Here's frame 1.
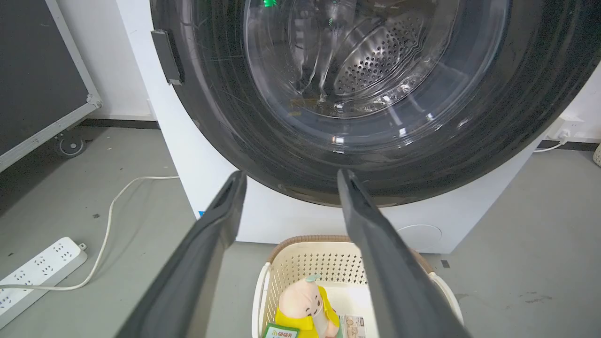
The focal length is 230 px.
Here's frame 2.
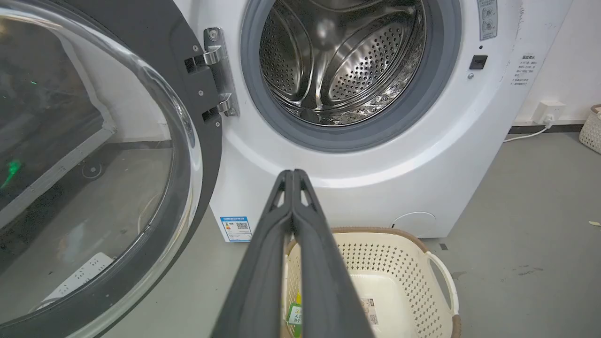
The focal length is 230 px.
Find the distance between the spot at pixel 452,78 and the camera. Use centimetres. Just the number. 36.8
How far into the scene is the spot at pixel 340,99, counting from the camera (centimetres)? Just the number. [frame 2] 75.2
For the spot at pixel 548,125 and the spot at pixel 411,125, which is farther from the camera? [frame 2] spot at pixel 548,125
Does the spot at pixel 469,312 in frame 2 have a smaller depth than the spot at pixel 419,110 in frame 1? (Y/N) N
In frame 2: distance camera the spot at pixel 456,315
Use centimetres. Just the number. 35.3
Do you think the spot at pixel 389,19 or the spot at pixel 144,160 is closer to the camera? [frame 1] spot at pixel 389,19
